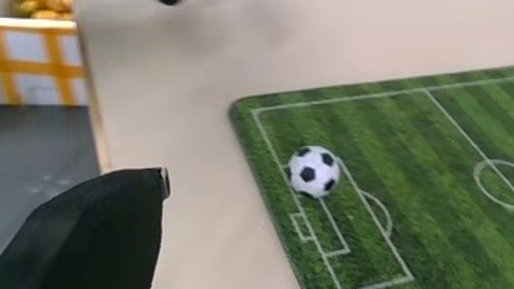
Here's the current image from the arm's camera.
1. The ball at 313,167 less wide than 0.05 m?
Yep
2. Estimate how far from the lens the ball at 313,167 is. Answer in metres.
0.256
